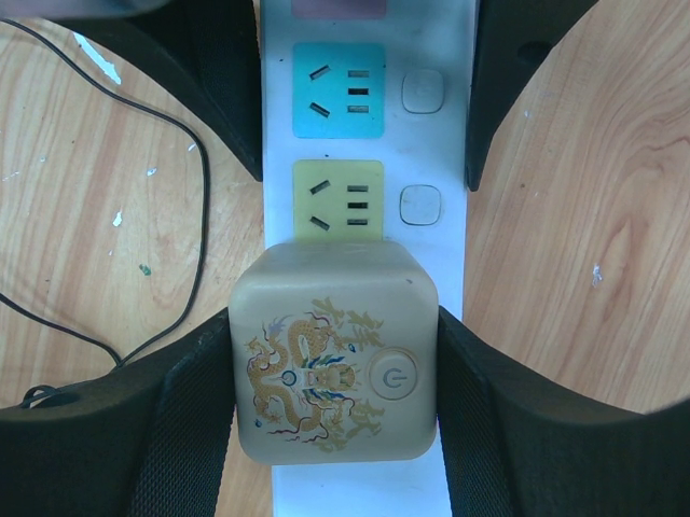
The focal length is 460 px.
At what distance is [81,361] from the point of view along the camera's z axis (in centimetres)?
21.9

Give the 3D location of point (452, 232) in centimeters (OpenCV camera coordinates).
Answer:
(4.1, -1.0, 17.8)

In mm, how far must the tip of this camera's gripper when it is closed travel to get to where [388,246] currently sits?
31

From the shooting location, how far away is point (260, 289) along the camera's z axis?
12.0 centimetres

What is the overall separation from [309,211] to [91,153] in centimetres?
10.5

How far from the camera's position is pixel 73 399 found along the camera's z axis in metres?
0.079

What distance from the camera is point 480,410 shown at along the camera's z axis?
88 mm

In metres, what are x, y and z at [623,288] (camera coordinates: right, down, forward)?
(0.130, 0.014, 0.212)

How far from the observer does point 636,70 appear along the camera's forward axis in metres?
0.196

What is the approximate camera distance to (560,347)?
21.7 cm

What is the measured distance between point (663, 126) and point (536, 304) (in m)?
0.096

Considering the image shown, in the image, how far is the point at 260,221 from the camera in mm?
208

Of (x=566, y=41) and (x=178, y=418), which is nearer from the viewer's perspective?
(x=178, y=418)

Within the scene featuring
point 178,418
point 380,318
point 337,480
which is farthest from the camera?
point 337,480

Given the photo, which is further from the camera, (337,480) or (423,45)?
(337,480)

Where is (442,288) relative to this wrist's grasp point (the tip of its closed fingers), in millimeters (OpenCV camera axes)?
(41, -7, 33)

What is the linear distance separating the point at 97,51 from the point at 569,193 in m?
0.214

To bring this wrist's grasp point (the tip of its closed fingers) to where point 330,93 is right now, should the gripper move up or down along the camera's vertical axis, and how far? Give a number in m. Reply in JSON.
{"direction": "up", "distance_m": 0.079}

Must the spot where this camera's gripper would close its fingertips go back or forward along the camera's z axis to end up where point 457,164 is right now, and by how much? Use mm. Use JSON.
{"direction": "forward", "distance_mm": 24}

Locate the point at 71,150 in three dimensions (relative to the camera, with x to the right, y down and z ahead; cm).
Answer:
(-11.9, -4.7, 20.3)

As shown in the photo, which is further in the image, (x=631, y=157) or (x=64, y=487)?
(x=631, y=157)

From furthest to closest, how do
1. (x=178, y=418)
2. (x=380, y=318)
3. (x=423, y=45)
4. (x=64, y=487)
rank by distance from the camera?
(x=423, y=45), (x=380, y=318), (x=178, y=418), (x=64, y=487)

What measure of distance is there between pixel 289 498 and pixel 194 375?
112mm

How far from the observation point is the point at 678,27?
193 mm

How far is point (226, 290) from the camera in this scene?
21.3 centimetres

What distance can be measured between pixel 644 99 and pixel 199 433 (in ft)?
0.715

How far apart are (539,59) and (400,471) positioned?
155 millimetres
